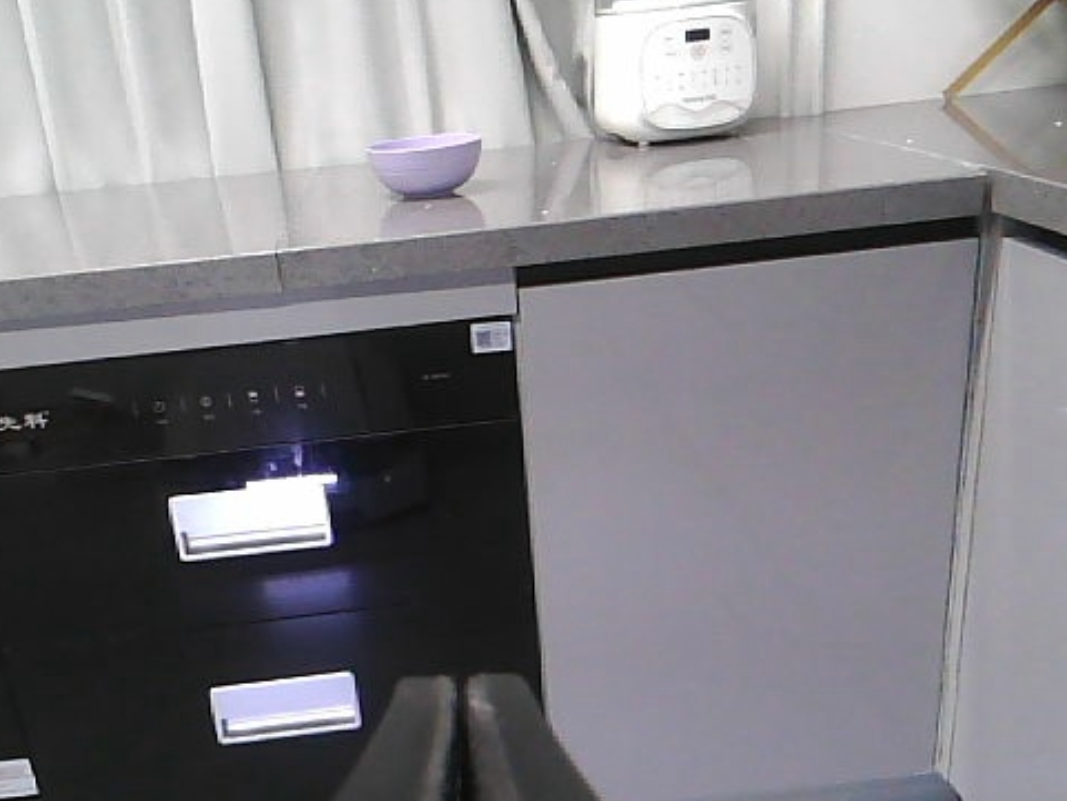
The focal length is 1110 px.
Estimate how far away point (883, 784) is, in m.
1.36
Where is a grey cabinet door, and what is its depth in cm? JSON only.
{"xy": [742, 520], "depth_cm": 119.6}
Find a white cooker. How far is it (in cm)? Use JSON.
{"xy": [675, 61], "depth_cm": 140.1}
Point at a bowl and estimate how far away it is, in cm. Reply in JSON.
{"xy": [424, 165], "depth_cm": 120.7}
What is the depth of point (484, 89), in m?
1.61
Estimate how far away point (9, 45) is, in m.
1.56
